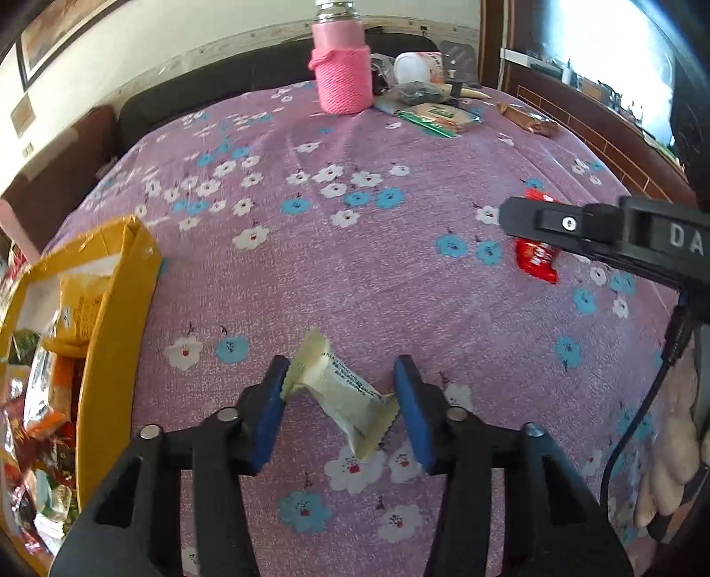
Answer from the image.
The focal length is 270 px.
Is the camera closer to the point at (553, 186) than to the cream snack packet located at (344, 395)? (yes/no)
No.
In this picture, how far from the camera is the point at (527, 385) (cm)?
Roughly 11.3 cm.
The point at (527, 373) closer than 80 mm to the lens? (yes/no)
No.
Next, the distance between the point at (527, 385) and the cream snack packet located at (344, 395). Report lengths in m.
Roughly 0.096 m.
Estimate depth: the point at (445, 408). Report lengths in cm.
Roughly 8.0 cm.
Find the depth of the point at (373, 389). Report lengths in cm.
Roughly 12.0 cm.
